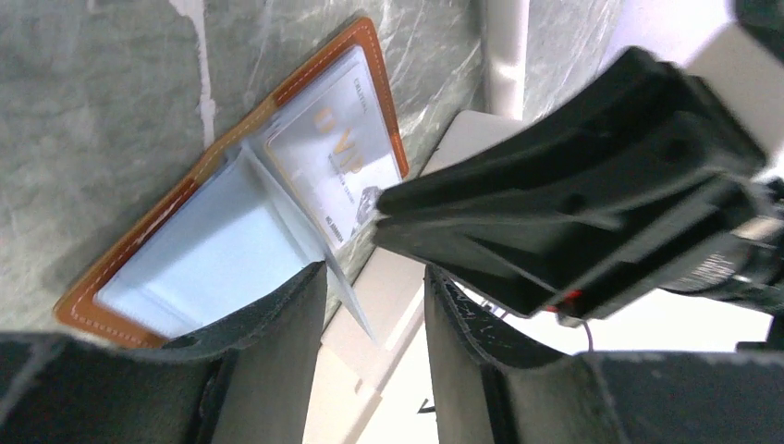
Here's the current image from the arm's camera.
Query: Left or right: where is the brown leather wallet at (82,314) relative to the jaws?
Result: The answer is left.
